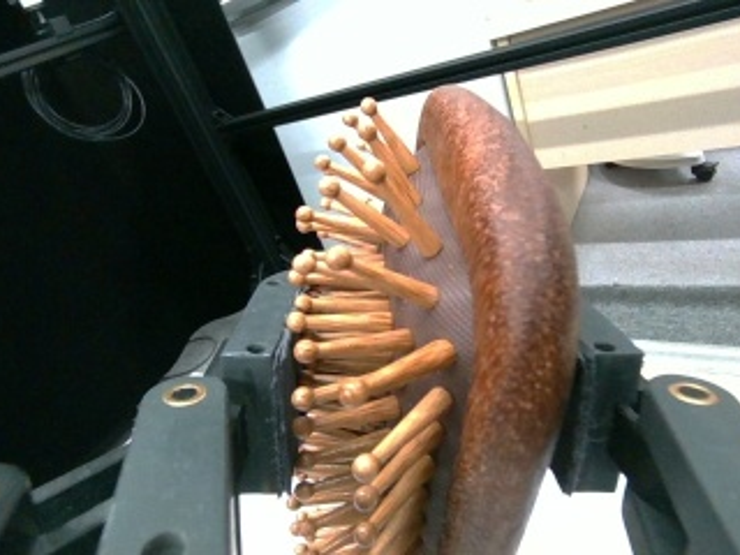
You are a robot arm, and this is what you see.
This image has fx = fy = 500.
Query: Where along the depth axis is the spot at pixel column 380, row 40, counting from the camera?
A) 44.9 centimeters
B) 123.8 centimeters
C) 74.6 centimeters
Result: B) 123.8 centimeters
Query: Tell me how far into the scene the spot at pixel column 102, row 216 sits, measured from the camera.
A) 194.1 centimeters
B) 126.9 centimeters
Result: B) 126.9 centimeters
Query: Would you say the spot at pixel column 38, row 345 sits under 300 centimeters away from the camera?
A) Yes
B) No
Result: A) Yes
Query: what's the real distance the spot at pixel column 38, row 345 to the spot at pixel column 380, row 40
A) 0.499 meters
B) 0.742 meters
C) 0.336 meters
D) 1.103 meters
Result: D) 1.103 meters
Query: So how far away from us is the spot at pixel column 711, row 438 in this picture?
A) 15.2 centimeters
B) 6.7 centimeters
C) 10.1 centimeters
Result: B) 6.7 centimeters
